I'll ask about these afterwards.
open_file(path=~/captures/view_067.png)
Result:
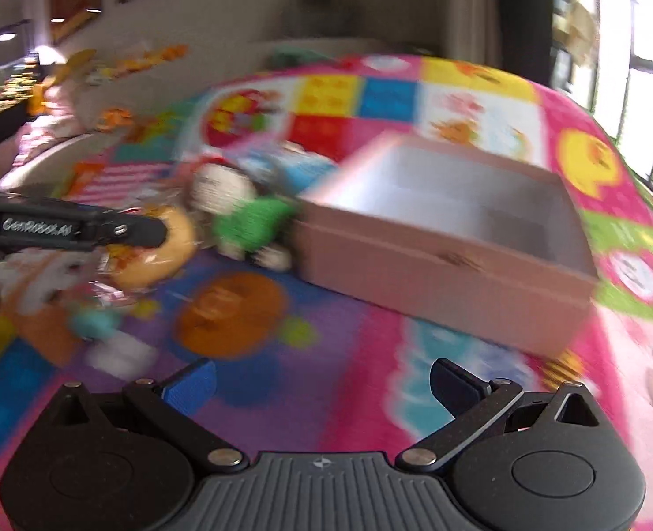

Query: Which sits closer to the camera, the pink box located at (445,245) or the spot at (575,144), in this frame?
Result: In the comparison between the pink box located at (445,245) and the spot at (575,144), the closer to the camera is the pink box located at (445,245).
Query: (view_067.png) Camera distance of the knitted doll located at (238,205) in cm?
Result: The knitted doll located at (238,205) is at a depth of 27.3 cm.
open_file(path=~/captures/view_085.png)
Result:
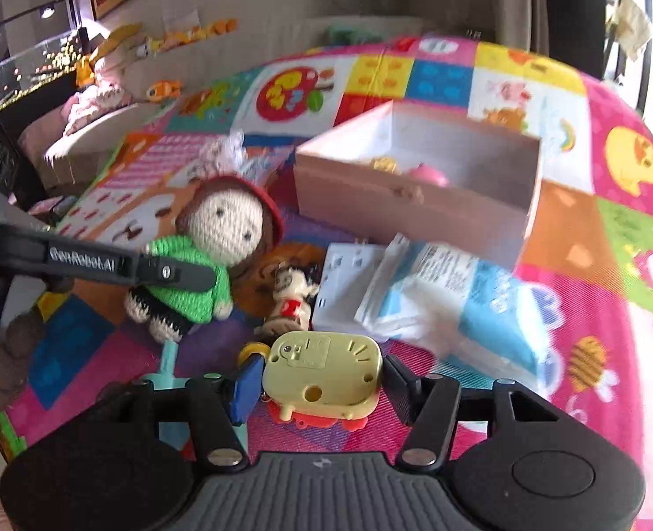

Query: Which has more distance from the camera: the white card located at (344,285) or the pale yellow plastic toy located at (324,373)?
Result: Measured from the camera, the farther of the pale yellow plastic toy located at (324,373) and the white card located at (344,285) is the white card.
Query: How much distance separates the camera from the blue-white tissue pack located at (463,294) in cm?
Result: In camera coordinates, the blue-white tissue pack located at (463,294) has a depth of 16.6 cm.
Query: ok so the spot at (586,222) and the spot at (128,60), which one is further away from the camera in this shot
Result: When the spot at (586,222) and the spot at (128,60) are compared by camera distance, the farther is the spot at (128,60).
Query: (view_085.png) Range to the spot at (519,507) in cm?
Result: In camera coordinates, the spot at (519,507) has a depth of 3.7 cm.
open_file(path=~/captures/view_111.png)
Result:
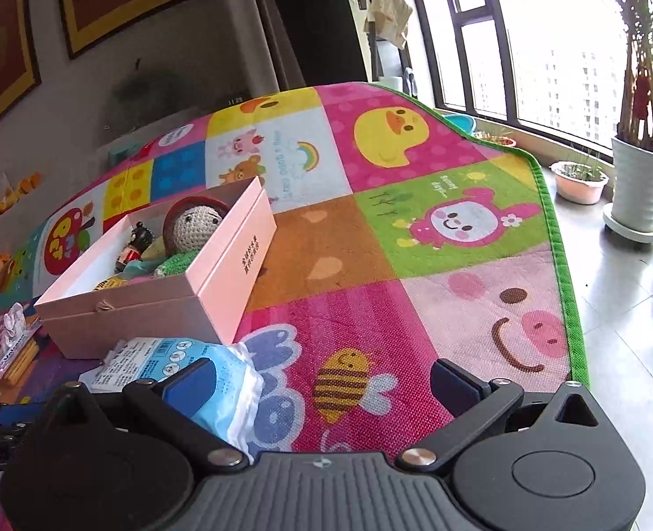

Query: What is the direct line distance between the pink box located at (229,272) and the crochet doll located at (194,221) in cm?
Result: The pink box located at (229,272) and the crochet doll located at (194,221) are 8.2 cm apart.
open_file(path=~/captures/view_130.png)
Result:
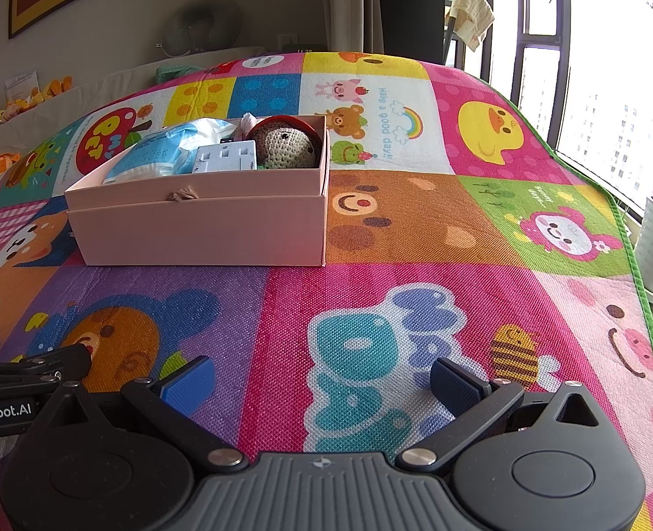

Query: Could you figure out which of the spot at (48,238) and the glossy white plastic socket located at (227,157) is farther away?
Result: Measured from the camera, the farther of the spot at (48,238) and the glossy white plastic socket located at (227,157) is the spot at (48,238).
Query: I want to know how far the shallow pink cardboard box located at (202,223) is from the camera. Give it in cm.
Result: The depth at the shallow pink cardboard box located at (202,223) is 20.3 cm.
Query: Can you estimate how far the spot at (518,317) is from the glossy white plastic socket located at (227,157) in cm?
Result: From the glossy white plastic socket located at (227,157) to the spot at (518,317) it is 23.3 cm.
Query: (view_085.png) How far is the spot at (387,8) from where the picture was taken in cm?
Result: The spot at (387,8) is at a depth of 95.1 cm.
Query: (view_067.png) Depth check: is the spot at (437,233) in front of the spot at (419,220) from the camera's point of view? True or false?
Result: true
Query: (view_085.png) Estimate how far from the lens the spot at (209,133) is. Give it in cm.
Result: The spot at (209,133) has a depth from the camera of 56.5 cm.
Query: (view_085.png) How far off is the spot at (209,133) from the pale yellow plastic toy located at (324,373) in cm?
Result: The distance separating the pale yellow plastic toy located at (324,373) and the spot at (209,133) is roughly 57.8 cm.
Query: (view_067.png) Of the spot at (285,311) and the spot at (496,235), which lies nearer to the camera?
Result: Between the spot at (285,311) and the spot at (496,235), the lens is nearest to the spot at (285,311).
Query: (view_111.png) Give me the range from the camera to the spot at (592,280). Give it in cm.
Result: Relative to the camera, the spot at (592,280) sits at a depth of 87.6 cm.
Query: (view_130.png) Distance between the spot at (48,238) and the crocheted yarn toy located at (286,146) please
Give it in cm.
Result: Taking depth into account, the spot at (48,238) and the crocheted yarn toy located at (286,146) are 28.3 cm apart.
